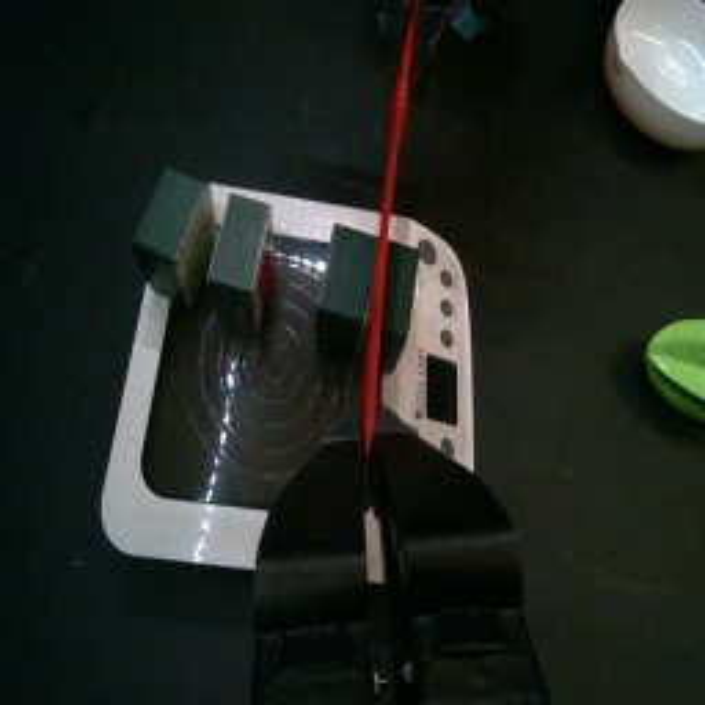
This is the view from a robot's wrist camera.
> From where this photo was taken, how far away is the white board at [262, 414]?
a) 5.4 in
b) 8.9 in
b
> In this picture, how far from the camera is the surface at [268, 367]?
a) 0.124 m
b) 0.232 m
b
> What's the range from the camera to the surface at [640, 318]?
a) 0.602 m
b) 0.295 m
b
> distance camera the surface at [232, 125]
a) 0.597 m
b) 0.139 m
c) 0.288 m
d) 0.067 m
c
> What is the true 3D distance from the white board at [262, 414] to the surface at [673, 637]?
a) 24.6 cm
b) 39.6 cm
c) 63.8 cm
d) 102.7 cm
a
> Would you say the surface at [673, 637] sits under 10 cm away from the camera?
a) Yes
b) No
b
